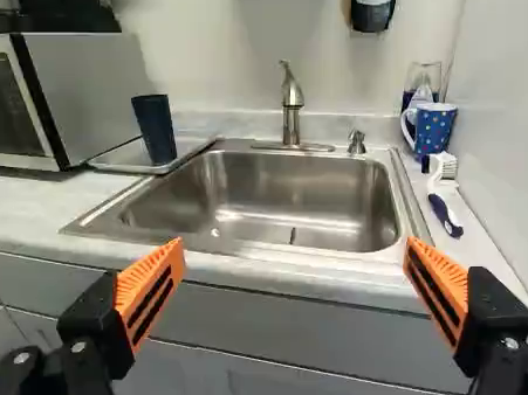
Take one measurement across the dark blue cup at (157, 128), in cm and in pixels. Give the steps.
Actual size ≈ 7.4 cm
Endpoints: (141, 131), (171, 126)
Size in pixels = √((171 − 141)² + (131 − 126)²) = 30 px
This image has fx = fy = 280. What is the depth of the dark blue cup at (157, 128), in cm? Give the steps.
Depth = focal length × actual size / size in pixels = 280 × 7.4 / 30 = 69.1 cm
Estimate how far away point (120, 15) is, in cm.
89.1
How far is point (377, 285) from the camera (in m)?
0.376
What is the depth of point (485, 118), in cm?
51.3
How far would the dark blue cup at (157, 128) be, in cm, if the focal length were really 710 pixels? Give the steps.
Depth = focal length × actual size / size in pixels = 710 × 7.4 / 30 = 175.1 cm
